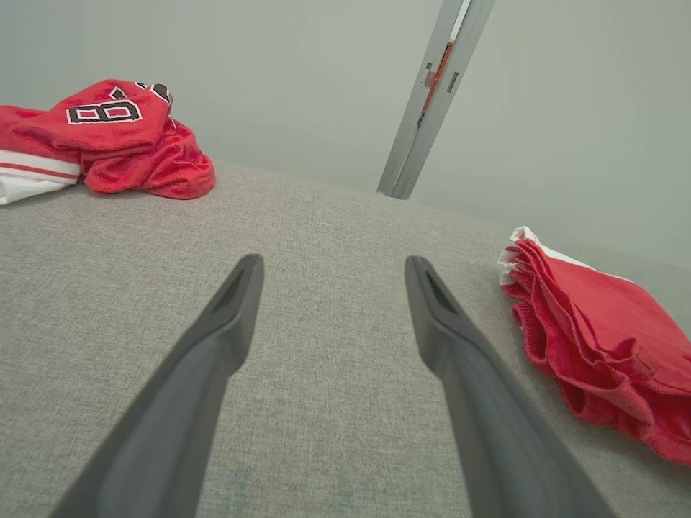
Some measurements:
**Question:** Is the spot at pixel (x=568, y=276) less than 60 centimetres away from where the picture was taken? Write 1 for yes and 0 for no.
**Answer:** 1

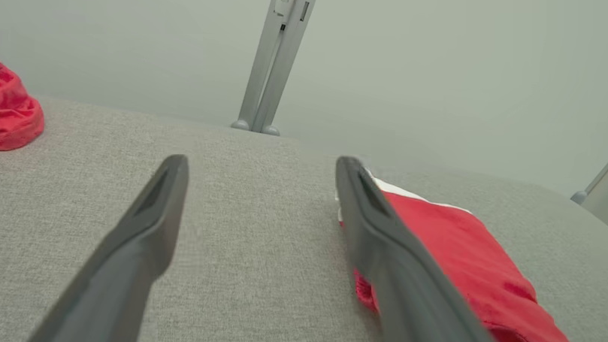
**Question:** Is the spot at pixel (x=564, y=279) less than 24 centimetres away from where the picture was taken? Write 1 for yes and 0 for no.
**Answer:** 0

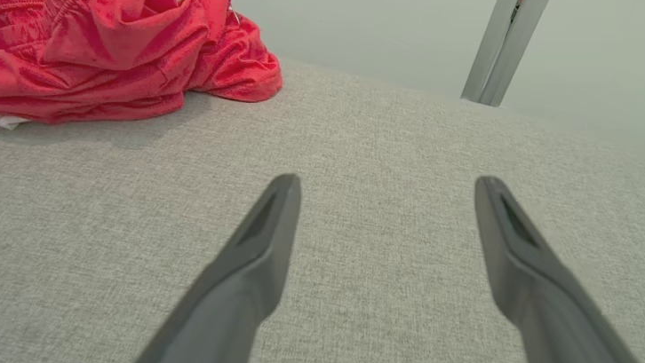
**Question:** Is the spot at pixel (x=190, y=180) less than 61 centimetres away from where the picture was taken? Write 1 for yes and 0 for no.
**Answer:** 1

